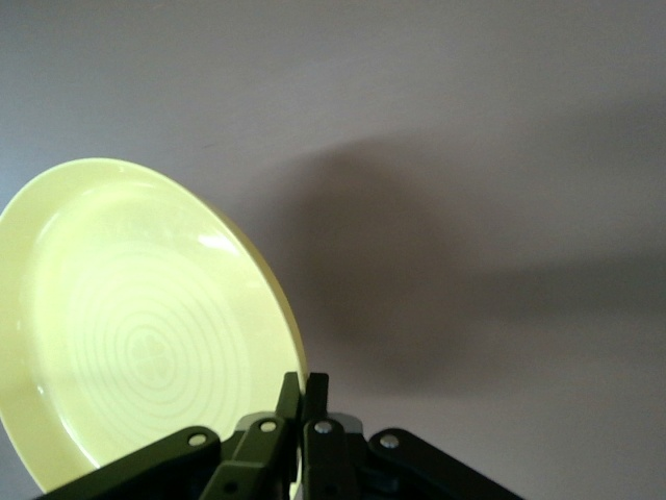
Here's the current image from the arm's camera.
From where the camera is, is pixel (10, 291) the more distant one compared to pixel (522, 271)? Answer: no
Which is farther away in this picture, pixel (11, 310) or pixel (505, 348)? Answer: pixel (505, 348)
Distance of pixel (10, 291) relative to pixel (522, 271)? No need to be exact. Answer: 28 cm
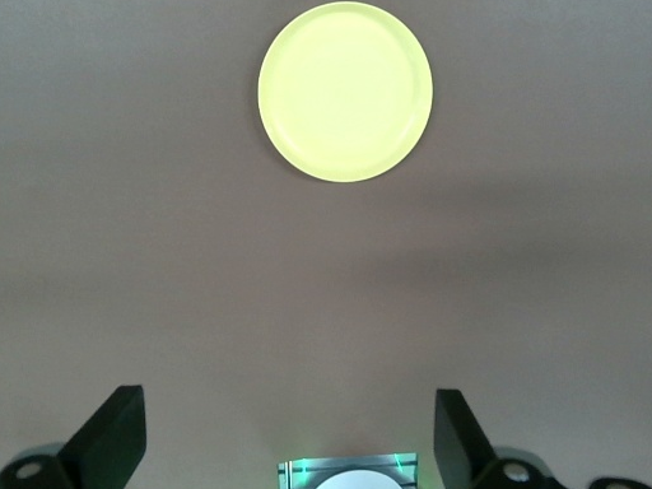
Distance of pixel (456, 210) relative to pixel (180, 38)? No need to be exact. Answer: 36 cm
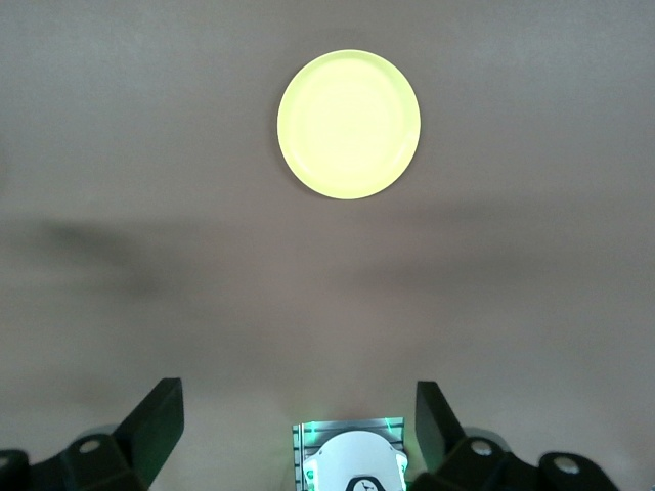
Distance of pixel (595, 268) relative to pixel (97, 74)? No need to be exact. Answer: 74 cm
